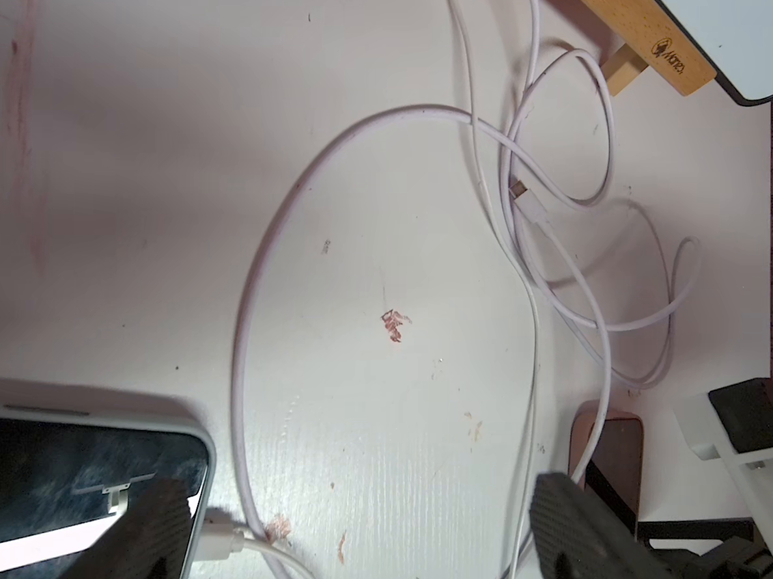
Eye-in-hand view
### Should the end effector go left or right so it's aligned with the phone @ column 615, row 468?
Right, that's it.

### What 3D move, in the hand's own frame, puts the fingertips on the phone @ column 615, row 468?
Move the gripper 17.4 cm to the right, 17.5 cm down and 14.1 cm forward.

